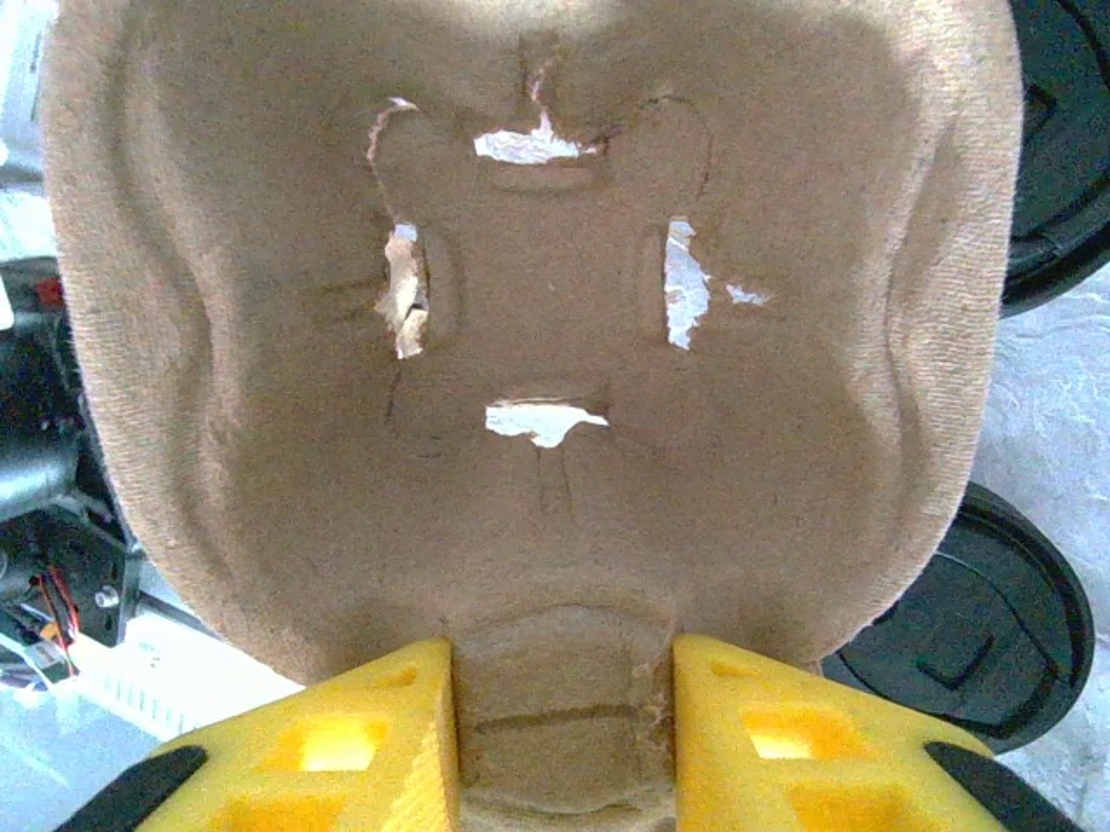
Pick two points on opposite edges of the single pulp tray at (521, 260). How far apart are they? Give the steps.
True size ~ 10.2 cm
Edges: (94, 416), (980, 416)
Apparent size = 980 - 94 = 886 px
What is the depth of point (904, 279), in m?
0.079
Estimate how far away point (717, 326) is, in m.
0.099
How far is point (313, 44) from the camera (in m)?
0.079
